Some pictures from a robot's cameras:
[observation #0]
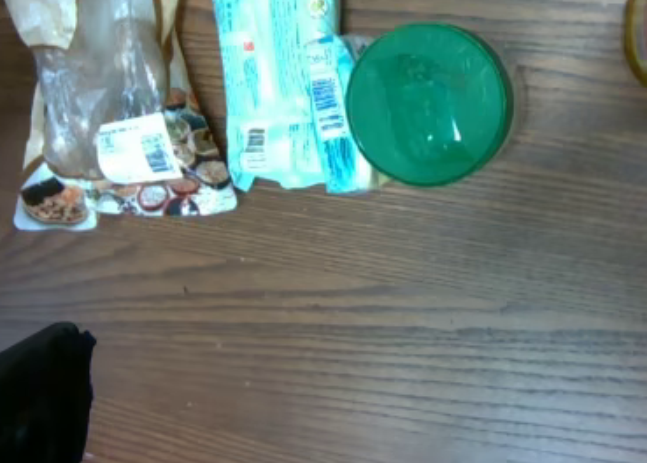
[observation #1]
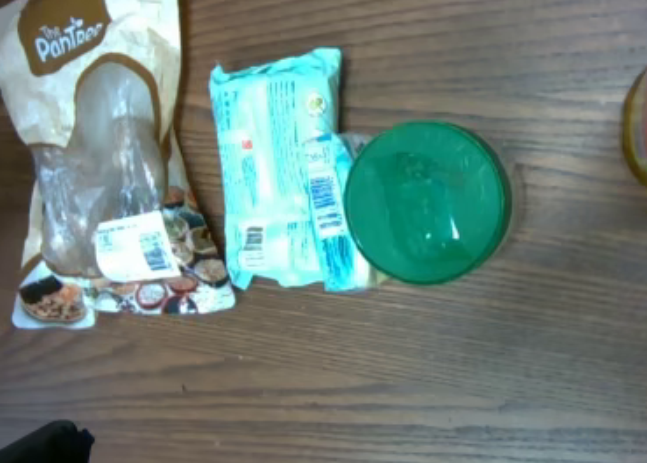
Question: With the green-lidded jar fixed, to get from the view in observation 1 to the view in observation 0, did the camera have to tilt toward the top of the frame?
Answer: No.

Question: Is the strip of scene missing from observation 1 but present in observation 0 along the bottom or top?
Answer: Bottom.

